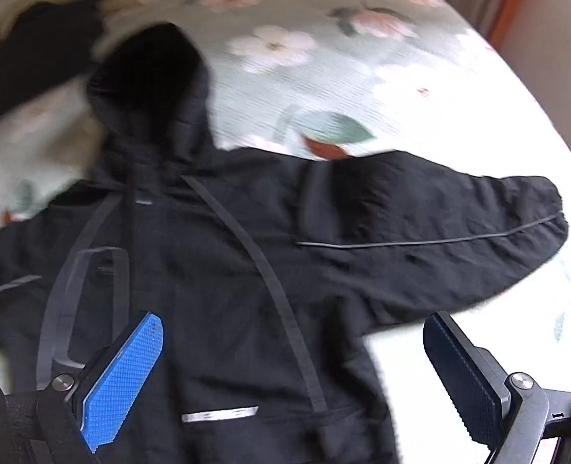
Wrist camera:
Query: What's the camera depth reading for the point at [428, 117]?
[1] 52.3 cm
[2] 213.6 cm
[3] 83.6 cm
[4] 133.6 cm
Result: 1
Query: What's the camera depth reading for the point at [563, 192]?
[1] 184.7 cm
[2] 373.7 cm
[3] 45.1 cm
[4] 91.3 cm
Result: 3
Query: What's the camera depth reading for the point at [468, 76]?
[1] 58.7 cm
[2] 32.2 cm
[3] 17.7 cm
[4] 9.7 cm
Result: 1
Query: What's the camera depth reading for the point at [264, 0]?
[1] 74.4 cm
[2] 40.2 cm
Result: 1
